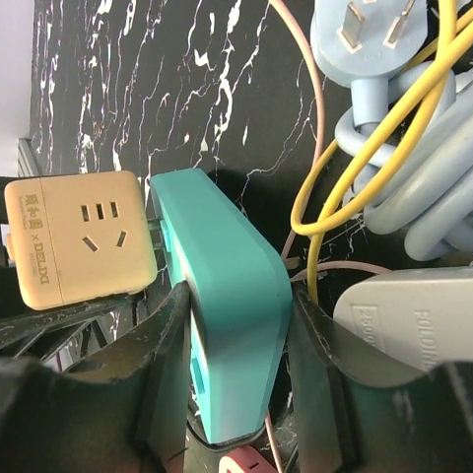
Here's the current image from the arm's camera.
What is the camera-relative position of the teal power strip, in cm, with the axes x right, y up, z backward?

-0.4, -1.0, -12.5

